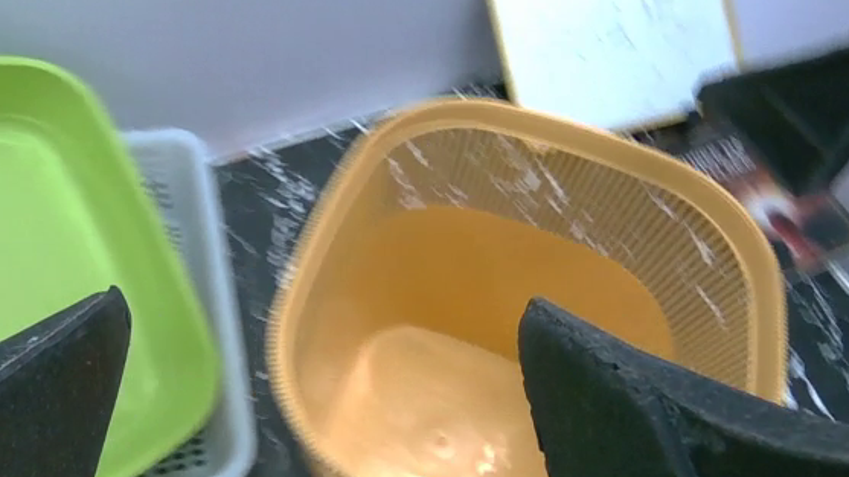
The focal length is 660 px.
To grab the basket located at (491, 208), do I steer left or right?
right
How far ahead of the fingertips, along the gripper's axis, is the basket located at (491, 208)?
233 mm
